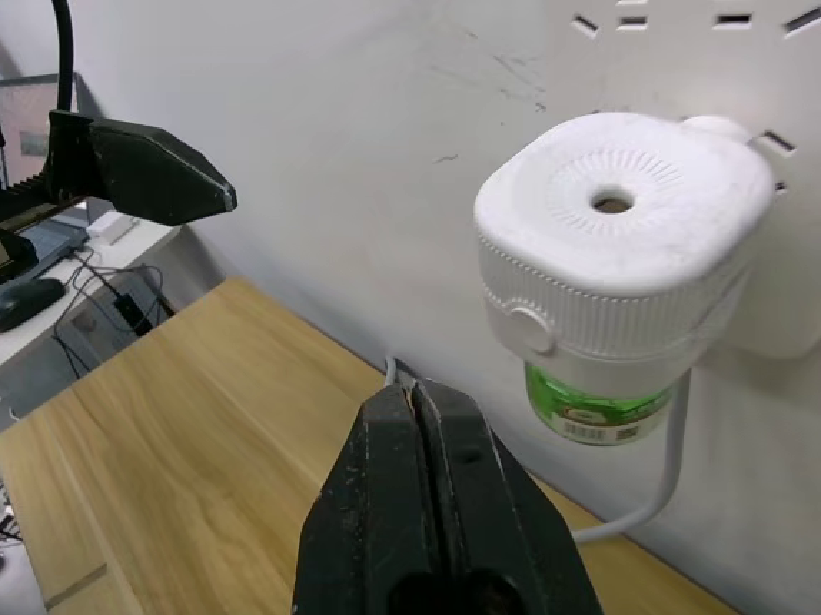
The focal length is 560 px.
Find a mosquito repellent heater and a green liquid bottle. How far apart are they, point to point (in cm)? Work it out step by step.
Mosquito repellent heater: at (618, 222), depth ~ 11.6 cm
Green liquid bottle: at (594, 421), depth ~ 15.4 cm
Difference in the image plane ~ 4.8 cm
Depth difference = 15.4 - 11.6 = 3.8 cm
Total distance = sqrt(difference in the image plane**2 + depth difference**2) = sqrt(4.8**2 + 3.8**2) = 6.1 cm
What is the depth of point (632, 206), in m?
0.123
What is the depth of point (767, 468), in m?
0.220
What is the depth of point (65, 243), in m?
0.852
